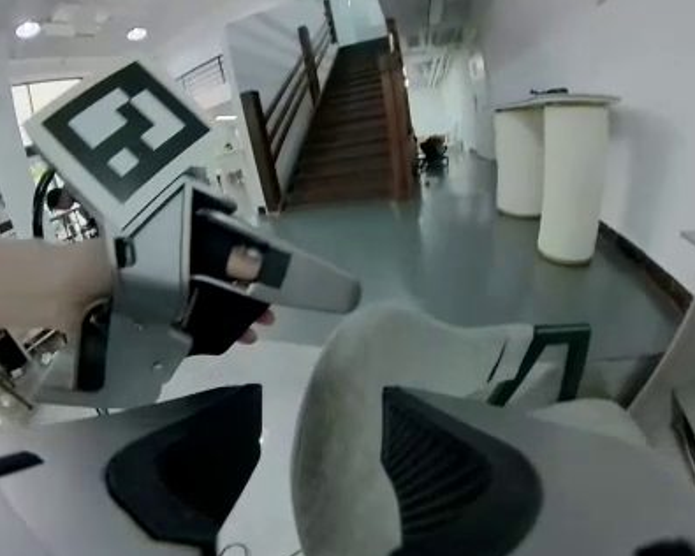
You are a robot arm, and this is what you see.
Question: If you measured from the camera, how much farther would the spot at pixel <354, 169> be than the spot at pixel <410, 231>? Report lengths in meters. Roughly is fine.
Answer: Looks like 1.0 meters.

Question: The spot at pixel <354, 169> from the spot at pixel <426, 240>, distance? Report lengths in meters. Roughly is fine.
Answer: Somewhere around 1.6 meters.

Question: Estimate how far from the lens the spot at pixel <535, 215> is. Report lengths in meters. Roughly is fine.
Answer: Its depth is about 1.6 meters.

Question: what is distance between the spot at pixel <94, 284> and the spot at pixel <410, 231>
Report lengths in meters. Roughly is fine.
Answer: My estimate is 1.8 meters.

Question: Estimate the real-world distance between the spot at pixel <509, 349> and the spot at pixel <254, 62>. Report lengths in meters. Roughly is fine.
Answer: roughly 3.3 meters

